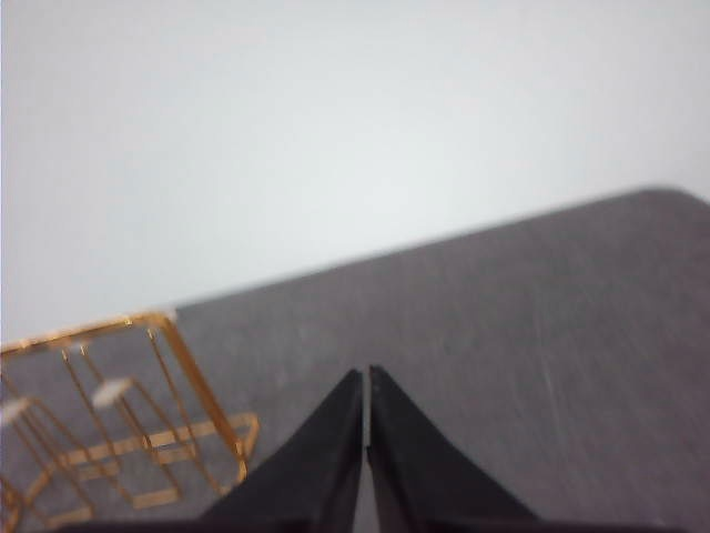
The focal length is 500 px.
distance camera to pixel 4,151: 71.7 cm
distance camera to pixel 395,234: 77.0 cm
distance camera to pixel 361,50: 65.3 cm
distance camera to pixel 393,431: 9.2 cm
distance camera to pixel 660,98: 67.4 cm
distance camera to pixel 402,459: 8.2 cm
